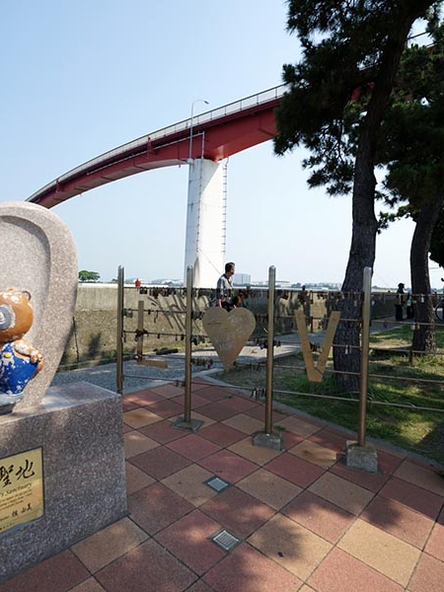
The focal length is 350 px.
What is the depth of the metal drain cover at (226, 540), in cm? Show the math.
Edges: (215, 533), (234, 547)
Actual span ≈ 15.7 cm
Span in the image = sqrt((234 - 215)^2 + (547 - 533)^2) = 24 px
Depth = focal length * actual span / span in the image = 350 * 15.7 / 24 = 229.0 cm
